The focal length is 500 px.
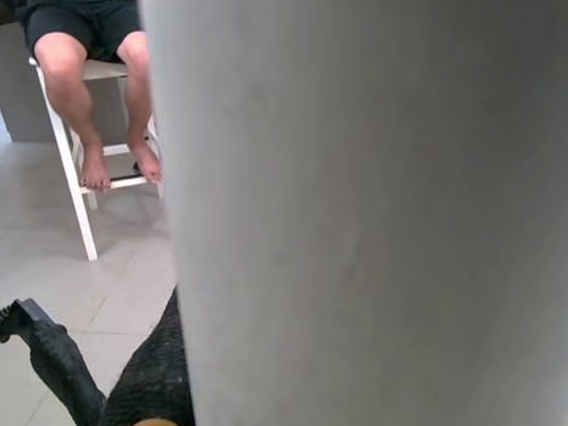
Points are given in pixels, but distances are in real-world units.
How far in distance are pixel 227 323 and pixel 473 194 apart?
1.30 inches

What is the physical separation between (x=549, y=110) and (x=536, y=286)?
19 millimetres

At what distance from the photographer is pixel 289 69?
0.050 metres

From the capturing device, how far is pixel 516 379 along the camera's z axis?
58 mm

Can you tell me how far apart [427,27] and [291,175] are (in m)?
0.020

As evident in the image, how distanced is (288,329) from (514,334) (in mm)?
26

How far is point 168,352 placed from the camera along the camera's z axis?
0.073 metres

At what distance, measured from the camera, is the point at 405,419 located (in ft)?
0.198

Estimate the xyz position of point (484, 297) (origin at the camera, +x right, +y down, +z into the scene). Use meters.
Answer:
(0.022, 0.009, 0.054)

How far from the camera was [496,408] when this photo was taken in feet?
0.196

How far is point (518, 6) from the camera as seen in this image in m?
0.044

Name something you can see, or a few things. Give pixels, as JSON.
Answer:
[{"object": "white chair", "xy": [76, 189]}]

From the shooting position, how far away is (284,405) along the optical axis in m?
0.062

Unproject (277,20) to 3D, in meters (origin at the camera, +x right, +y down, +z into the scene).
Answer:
(-0.001, -0.019, 0.049)

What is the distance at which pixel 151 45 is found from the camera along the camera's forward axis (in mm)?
59
